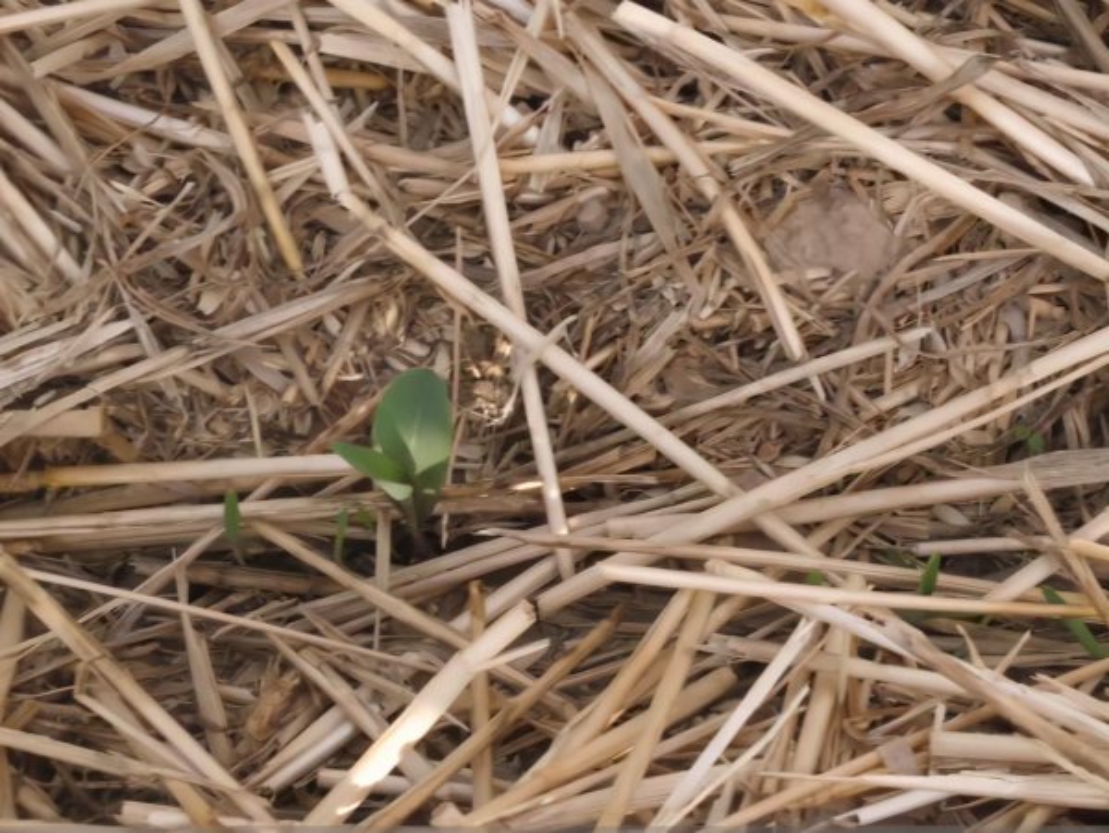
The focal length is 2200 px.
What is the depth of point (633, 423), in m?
0.61
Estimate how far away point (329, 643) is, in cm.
58.8
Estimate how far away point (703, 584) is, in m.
0.57
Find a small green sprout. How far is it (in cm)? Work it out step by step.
Pixel: (409, 444)
Edges: (409, 529), (418, 368)
Span in pixels = √((418 − 409)² + (529 − 368)²) = 161 px
Real span ≈ 4.3 cm
Depth = focal length × real span ÷ span in pixels = 2200 × 4.3 ÷ 161 = 58.8 cm
